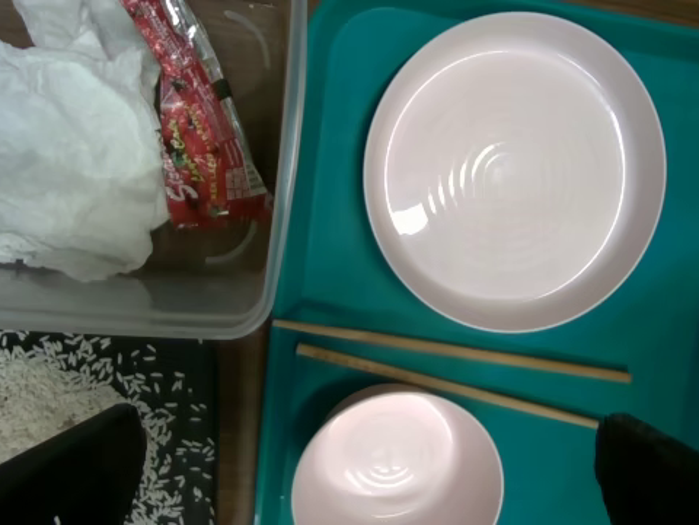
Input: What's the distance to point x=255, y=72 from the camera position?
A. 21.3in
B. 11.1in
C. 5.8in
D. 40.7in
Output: B.
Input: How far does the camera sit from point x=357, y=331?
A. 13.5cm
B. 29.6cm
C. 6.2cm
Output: B.
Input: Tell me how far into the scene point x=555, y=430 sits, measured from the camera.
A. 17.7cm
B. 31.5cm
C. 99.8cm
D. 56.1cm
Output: B.
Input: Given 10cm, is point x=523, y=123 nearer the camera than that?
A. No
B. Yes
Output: A.
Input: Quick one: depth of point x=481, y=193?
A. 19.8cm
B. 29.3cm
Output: B.
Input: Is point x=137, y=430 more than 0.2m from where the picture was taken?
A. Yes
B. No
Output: B.
